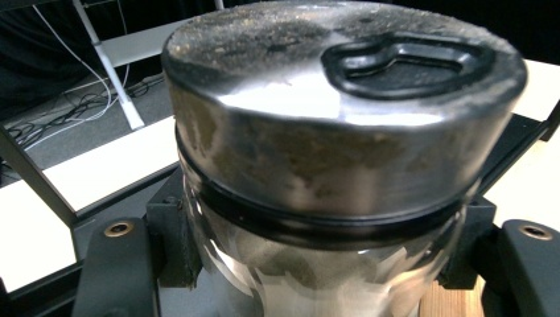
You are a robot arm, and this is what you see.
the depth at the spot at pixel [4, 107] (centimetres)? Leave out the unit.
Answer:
162.5
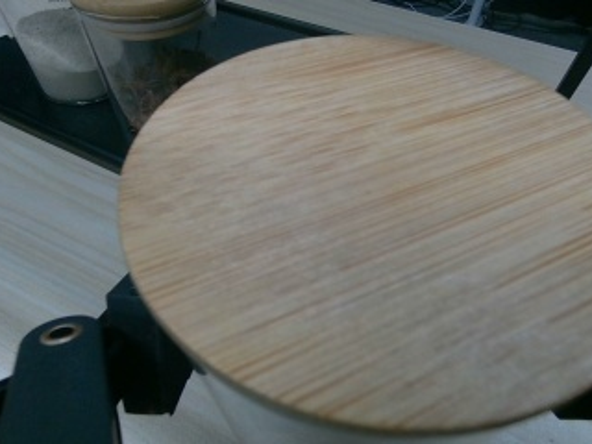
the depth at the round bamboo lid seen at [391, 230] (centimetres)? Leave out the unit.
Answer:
6.3
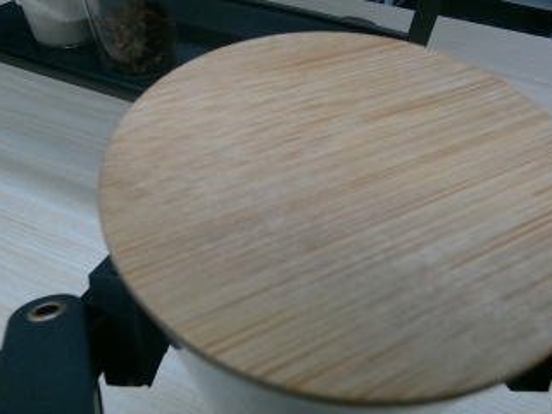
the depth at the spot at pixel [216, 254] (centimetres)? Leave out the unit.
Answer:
5.6
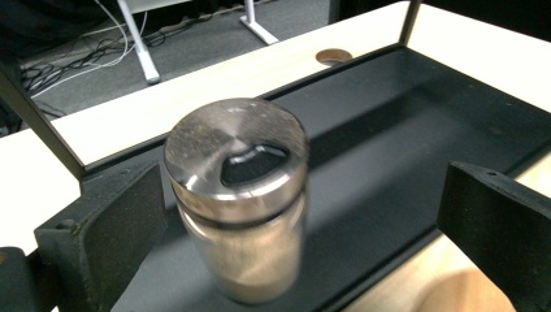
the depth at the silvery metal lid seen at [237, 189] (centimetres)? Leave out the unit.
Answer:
9.1
